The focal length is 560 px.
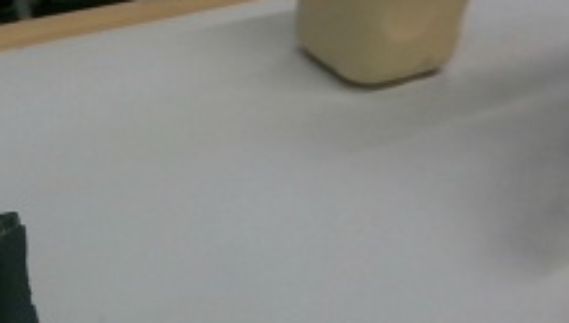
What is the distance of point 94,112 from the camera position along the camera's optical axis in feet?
1.016

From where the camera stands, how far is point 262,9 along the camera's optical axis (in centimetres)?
44.3

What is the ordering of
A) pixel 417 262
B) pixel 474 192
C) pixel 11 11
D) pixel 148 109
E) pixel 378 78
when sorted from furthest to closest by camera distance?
pixel 11 11 → pixel 378 78 → pixel 148 109 → pixel 474 192 → pixel 417 262

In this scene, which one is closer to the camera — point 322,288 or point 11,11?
point 322,288

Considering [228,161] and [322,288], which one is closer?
[322,288]

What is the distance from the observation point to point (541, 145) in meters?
0.302

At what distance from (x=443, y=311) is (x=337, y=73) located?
0.593ft

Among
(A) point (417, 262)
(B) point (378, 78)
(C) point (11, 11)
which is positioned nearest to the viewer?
(A) point (417, 262)

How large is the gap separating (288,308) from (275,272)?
0.019 m

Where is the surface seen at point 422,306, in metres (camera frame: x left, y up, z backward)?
(-0.052, -0.054, -0.209)

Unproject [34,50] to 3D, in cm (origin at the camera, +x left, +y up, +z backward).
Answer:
(16.5, 7.3, -37.1)

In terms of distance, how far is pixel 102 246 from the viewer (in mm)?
225

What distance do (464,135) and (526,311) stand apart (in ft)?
0.392

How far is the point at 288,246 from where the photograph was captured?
231mm

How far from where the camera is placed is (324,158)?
0.283 metres

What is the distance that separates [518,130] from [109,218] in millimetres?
219

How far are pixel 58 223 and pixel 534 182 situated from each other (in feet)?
0.726

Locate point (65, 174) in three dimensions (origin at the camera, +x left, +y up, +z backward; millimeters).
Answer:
(104, -6, -263)

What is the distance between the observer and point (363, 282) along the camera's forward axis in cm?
21.6

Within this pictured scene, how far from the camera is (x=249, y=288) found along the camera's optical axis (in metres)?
0.211

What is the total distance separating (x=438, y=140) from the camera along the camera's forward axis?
11.89 inches

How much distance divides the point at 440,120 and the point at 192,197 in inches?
5.84

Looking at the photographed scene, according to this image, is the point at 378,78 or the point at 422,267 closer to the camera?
the point at 422,267
